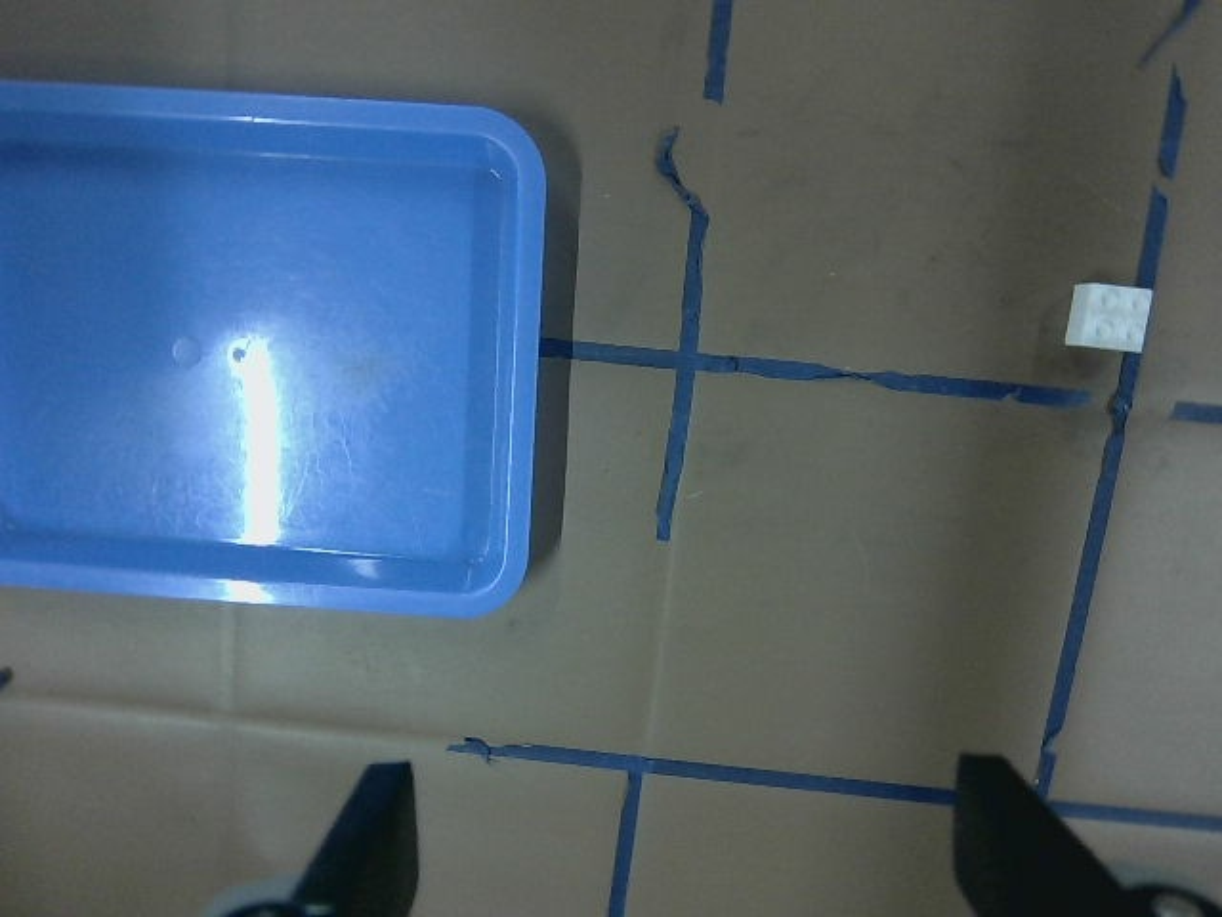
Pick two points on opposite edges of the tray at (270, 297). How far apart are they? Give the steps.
Physical size ≈ 26.1 cm
Edges: (250, 600), (275, 96)
Apparent size = √((275 - 250)² + (600 - 96)²) = 505 px
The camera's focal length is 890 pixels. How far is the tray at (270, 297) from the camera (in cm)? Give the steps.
Distance from the camera = focal length × physical size / apparent size = 890 × 26.1 / 505 = 46.0 cm
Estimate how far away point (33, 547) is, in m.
0.496
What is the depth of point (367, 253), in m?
0.477
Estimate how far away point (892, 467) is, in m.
0.489
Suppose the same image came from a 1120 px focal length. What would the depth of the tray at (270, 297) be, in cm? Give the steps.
Distance from the camera = focal length × physical size / apparent size = 1120 × 26.1 / 505 = 57.9 cm
